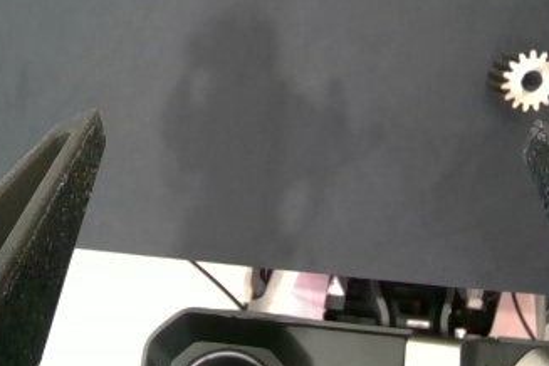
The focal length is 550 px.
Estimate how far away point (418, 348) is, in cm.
49.9
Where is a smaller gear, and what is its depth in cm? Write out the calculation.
Position in the image: (526, 74)
Opposite edges: (520, 55), (531, 109)
Size in the image = √((531 - 520)² + (109 - 55)²) = 55 px
Real size ≈ 3.9 cm
Depth = focal length × real size / size in the image = 550 × 3.9 / 55 = 39.0 cm
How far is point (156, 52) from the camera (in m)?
0.388
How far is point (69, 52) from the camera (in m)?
0.385
